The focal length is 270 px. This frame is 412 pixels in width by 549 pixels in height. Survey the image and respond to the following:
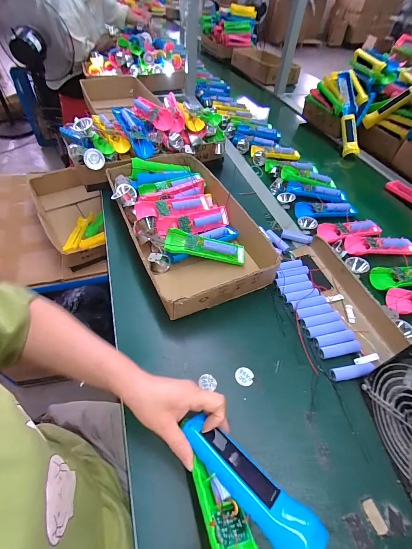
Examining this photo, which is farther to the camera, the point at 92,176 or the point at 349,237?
the point at 92,176

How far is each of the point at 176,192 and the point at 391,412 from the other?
0.524 m

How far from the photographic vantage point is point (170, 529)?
0.298m

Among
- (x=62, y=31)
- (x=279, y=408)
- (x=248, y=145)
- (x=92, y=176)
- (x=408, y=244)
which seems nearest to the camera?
(x=279, y=408)

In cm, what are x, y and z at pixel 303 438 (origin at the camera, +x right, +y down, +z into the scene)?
(12.8, 21.7, 35.3)

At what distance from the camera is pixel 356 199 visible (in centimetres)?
94.1

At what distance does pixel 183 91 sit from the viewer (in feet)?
4.000

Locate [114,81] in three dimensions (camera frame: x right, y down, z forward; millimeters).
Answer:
(-361, -763, 1056)

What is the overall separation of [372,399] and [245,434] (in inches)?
7.07

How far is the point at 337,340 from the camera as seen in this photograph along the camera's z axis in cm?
43.5

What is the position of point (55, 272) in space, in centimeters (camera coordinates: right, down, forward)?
(-41.8, -0.5, 74.1)

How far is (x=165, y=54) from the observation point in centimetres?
114.0

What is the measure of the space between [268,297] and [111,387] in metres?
0.304

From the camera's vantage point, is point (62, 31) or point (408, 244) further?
point (62, 31)

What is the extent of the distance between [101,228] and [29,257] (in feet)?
0.710

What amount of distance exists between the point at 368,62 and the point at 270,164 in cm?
54.0

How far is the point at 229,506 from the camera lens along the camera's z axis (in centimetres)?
25.7

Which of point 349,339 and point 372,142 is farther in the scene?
point 372,142

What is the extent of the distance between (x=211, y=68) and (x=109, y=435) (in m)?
2.207

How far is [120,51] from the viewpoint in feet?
3.699

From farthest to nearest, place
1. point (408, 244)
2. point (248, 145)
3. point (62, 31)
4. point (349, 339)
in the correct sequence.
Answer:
point (62, 31) > point (248, 145) > point (408, 244) > point (349, 339)

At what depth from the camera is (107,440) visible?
1.395ft

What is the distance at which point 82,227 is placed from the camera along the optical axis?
0.858 meters
